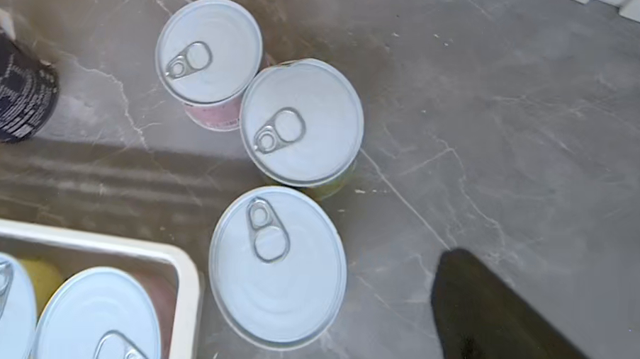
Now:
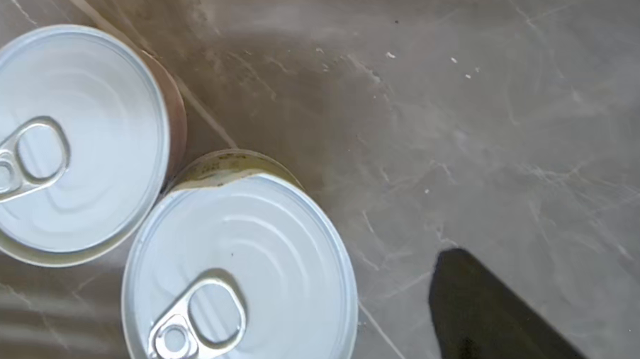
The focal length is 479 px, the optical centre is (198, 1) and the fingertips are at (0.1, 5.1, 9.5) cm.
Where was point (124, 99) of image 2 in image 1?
[239, 31]
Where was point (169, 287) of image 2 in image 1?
[264, 117]
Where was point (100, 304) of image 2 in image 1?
[221, 179]
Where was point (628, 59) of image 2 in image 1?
[552, 30]
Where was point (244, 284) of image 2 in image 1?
[302, 113]
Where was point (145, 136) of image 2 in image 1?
[250, 47]
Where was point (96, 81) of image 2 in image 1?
[225, 23]
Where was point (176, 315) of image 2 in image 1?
[268, 129]
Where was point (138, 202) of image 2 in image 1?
[246, 76]
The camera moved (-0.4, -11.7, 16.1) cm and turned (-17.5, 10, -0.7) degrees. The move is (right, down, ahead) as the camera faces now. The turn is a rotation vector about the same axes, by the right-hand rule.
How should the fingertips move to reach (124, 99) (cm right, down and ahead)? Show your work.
In image 1: (239, 31)
Lens distortion: small
With the camera's turn undone = (239, 31) rotated by (17.5, -10, 0.7) degrees = (155, -118)
Disparity in y = -118 - 99 = -217 px
Pixels from centre = -118 - 1 = -119 px
Depth = (focal length * move down - pixels from centre * move ahead) / disparity = (479 * (-11.7) - (-119) * 16.1) / (-217) = (-5604.3 - (-1915.9)) / (-217) = -3688.4 / (-217) = 17.0 cm
Right of the camera: about -2.6 cm
Down from the camera: about 3.3 cm
Offset = (right, down, depth) - fingertips = (-2.6, 3.3, 17.0) - (0.1, 5.1, 9.5) = (-2.7, -1.8, 7.5) cm
If I closed now, would that point be between the fingertips? no
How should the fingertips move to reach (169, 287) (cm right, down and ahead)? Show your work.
In image 1: (264, 117)
Lens distortion: small
With the camera's turn undone = (264, 117) rotated by (17.5, -10, 0.7) degrees = (178, -32)
Disparity in y = -32 - 287 = -319 px
Pixels from centre = -32 - 1 = -33 px
Depth = (focal length * move down - pixels from centre * move ahead) / disparity = (479 * (-11.7) - (-33) * 16.1) / (-319) = (-5604.3 - (-531.3)) / (-319) = -5073 / (-319) = 15.9 cm
Right of the camera: about -1.0 cm
Down from the camera: about 8.9 cm
Offset = (right, down, depth) - fingertips = (-1.0, 8.9, 15.9) - (0.1, 5.1, 9.5) = (-1.1, 3.8, 6.4) cm
If I closed now, would that point be between the fingertips? no
